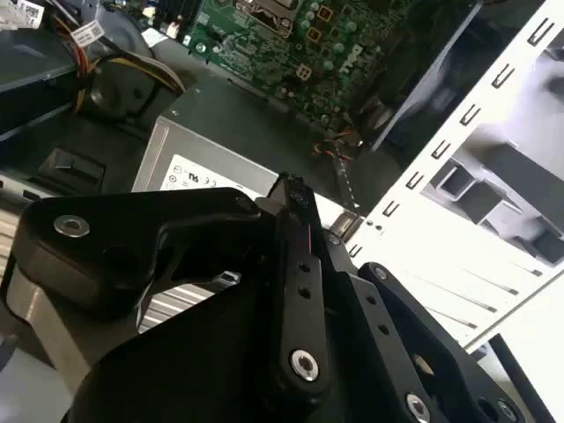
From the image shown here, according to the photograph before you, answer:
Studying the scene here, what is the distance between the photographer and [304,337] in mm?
68

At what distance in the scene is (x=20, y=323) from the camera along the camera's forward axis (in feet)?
0.26

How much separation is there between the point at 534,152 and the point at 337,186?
25.7 centimetres

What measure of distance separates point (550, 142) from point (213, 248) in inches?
15.85

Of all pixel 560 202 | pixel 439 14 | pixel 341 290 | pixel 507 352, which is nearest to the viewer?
pixel 341 290

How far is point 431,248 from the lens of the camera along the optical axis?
443mm

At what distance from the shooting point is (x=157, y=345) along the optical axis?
61 millimetres

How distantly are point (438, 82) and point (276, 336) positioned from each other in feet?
0.58

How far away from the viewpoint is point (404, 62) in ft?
0.74

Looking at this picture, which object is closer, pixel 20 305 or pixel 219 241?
pixel 20 305

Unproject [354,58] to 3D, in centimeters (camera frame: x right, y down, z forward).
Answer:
(6.7, -13.8, 31.5)

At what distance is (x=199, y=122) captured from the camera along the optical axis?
222mm

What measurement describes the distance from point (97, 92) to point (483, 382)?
382mm

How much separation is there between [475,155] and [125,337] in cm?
39.4

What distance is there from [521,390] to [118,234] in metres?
1.87

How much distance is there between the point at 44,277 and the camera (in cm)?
6.7

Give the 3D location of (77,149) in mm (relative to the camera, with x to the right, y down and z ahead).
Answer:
(-173, -52, 295)

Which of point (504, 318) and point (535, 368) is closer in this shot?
point (504, 318)

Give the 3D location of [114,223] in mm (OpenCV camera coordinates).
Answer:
(-38, 3, 78)

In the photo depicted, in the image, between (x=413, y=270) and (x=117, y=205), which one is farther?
(x=413, y=270)

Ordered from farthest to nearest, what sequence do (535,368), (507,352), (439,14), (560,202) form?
(535,368), (507,352), (560,202), (439,14)

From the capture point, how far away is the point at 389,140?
213 millimetres

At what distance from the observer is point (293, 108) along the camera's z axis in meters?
0.34
